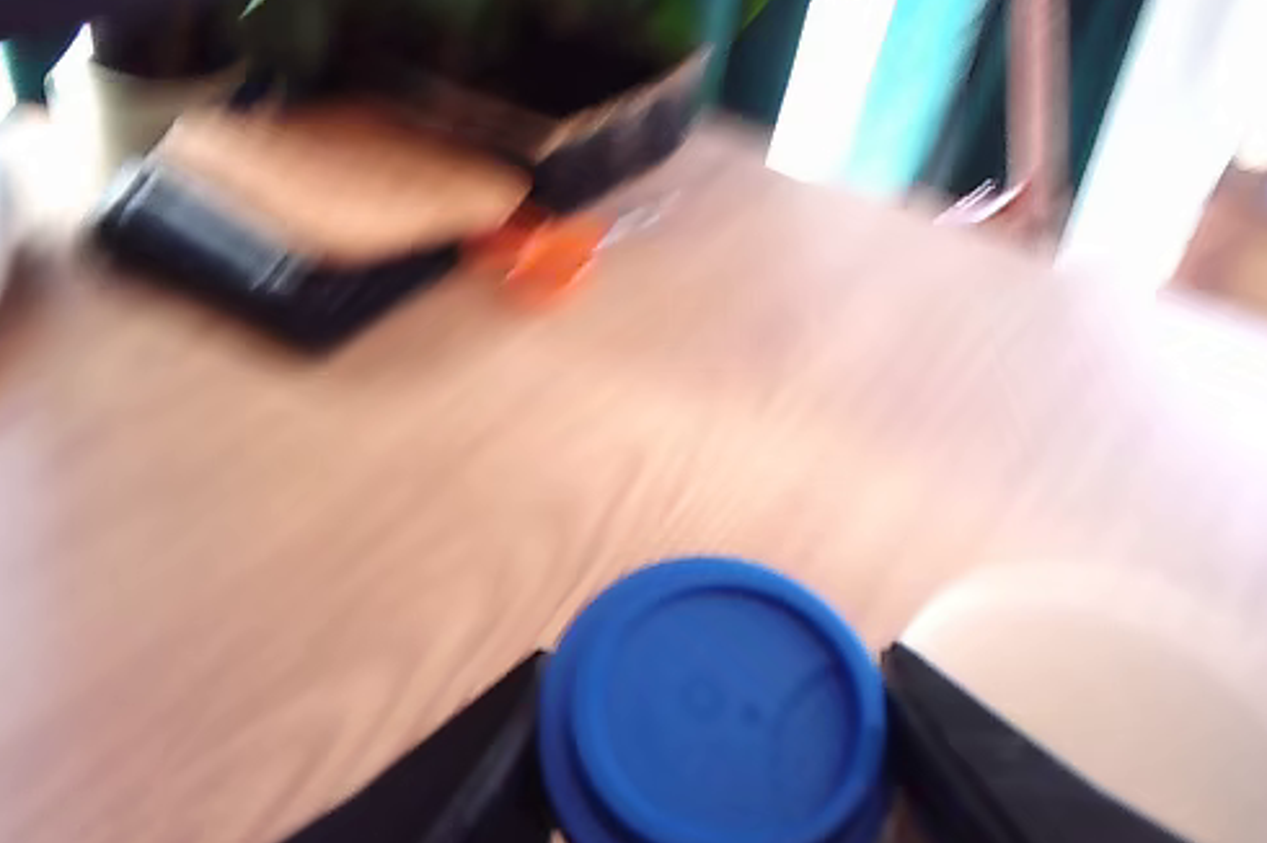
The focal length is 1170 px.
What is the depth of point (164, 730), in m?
0.277
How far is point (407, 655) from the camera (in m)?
0.304
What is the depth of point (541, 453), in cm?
37.6
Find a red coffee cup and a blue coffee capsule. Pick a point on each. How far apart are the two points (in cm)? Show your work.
Red coffee cup: pixel (1151, 735), depth: about 24.5 cm
Blue coffee capsule: pixel (712, 735), depth: about 10.6 cm
Offset in the image plane: about 10.4 cm
Depth offset = 24.5 - 10.6 = 13.9 cm
Total distance = sqrt(offset in the image plane^2 + depth offset^2) = sqrt(10.4^2 + 13.9^2) = 17.4 cm
